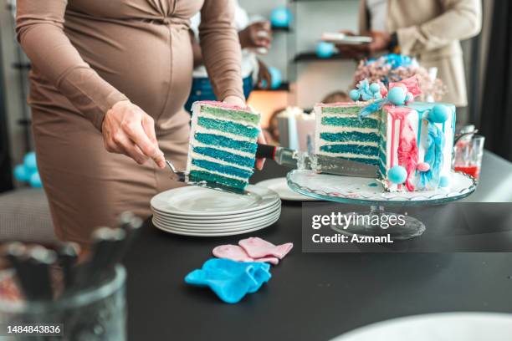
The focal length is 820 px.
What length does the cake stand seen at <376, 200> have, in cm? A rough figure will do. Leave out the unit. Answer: 28
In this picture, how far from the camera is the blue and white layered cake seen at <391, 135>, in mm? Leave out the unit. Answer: 1282
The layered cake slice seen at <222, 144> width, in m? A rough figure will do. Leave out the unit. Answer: 0.11
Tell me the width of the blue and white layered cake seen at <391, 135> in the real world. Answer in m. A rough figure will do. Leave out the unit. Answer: 0.22
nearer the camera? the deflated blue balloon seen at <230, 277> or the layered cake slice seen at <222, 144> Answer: deflated blue balloon
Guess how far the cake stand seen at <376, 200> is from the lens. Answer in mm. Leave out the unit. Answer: 1195
